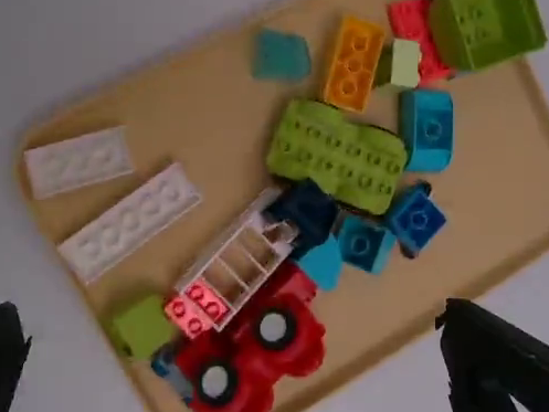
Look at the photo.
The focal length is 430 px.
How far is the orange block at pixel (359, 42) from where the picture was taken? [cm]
The depth is 31.8 cm.

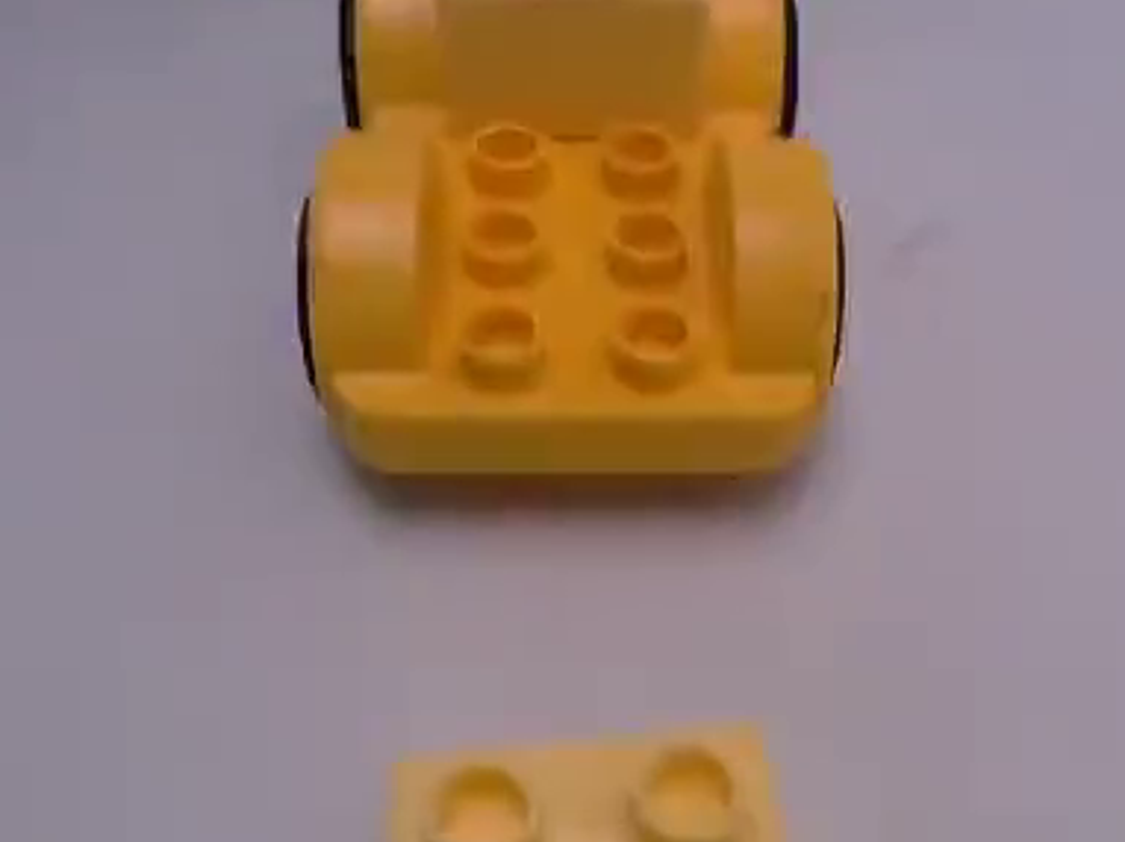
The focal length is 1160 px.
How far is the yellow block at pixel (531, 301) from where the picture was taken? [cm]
The depth is 12.8 cm.

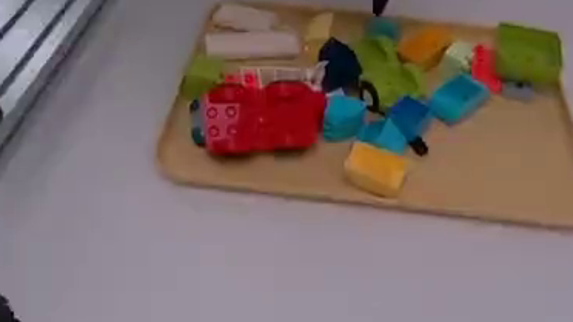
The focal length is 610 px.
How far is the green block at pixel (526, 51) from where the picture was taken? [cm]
The depth is 60.3 cm.

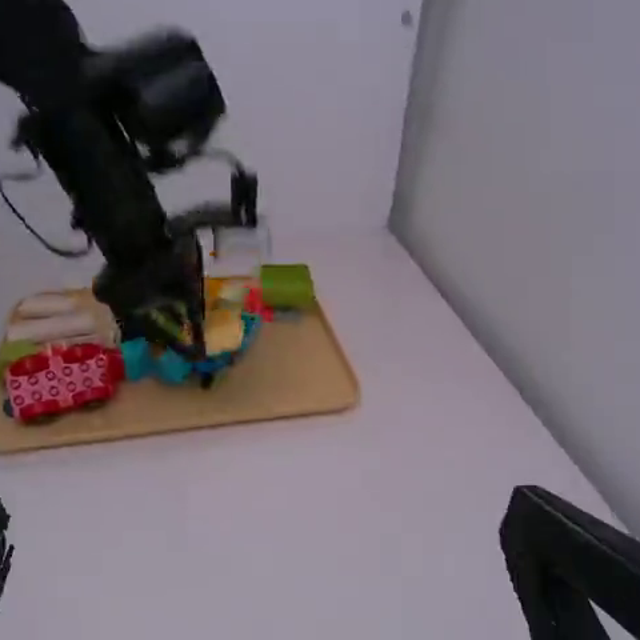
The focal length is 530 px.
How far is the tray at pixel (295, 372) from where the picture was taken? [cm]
The depth is 56.6 cm.

